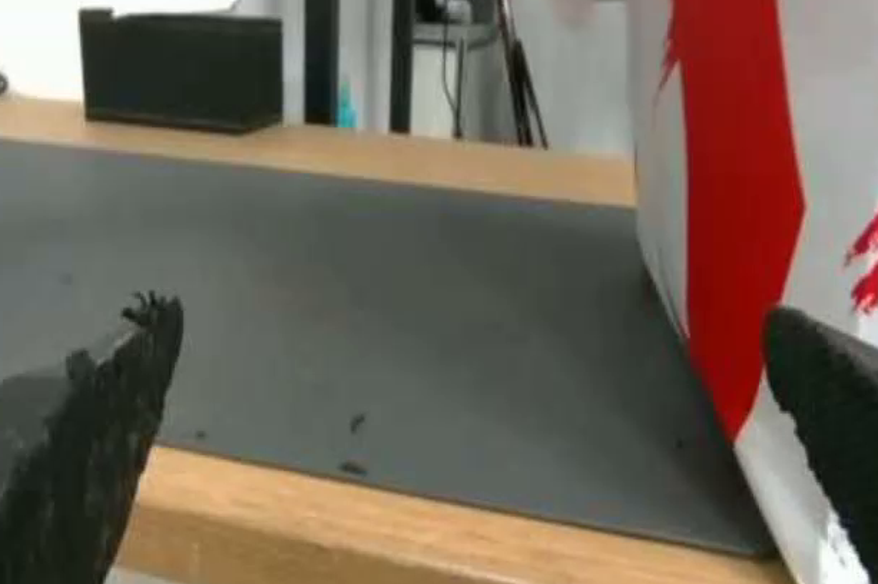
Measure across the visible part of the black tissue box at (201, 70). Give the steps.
True span ≈ 22.9 cm
Endpoints: (82, 68), (282, 72)
Apparent span = √((282 − 82)² + (72 − 68)²) = 200 px
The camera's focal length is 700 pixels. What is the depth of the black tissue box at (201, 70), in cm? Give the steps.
Distance = focal length × true span ÷ apparent span = 700 × 22.9 ÷ 200 = 80.1 cm
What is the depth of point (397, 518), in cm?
24.7
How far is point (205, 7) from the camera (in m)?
0.78
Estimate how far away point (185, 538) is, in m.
0.25
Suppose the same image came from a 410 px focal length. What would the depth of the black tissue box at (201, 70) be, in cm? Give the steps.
Distance = focal length × true span ÷ apparent span = 410 × 22.9 ÷ 200 = 46.9 cm
